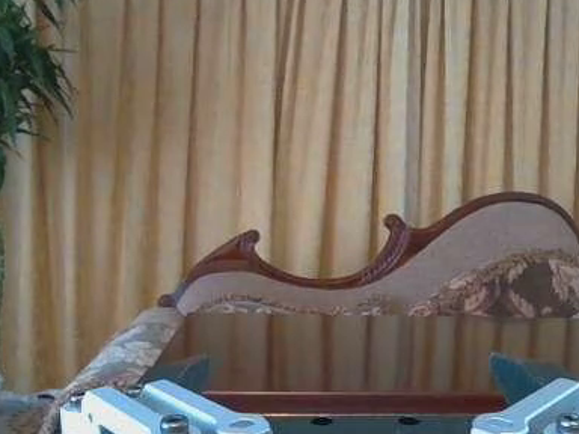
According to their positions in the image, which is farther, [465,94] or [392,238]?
[465,94]

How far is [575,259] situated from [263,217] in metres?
1.369

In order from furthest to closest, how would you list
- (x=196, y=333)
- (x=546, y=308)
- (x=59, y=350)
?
1. (x=59, y=350)
2. (x=546, y=308)
3. (x=196, y=333)

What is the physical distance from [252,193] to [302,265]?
0.421 metres

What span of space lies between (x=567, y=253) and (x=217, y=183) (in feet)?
5.144

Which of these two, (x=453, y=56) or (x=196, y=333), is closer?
(x=196, y=333)

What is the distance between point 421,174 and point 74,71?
5.575 feet

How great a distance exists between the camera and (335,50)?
2.837m

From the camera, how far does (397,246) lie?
2345 mm

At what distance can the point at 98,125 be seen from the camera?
2790 millimetres

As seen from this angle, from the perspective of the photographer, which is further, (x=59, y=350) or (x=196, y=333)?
(x=59, y=350)

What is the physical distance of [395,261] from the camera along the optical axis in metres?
2.353

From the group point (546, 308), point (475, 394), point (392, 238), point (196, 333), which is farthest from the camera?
point (392, 238)

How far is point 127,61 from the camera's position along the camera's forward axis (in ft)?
9.138

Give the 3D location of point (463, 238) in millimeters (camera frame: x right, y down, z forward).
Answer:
(693, 87, 2325)

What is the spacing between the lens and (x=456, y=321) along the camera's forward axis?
108.2 cm

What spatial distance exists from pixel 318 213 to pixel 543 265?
1094mm

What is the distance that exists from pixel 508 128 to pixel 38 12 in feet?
7.524

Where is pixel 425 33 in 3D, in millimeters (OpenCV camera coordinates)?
(674, -902, 2901)

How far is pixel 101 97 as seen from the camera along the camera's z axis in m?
2.785

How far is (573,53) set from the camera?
2924mm

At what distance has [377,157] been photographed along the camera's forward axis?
2870 millimetres

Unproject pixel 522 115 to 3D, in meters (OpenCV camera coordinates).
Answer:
(1.172, -0.512, 2.927)
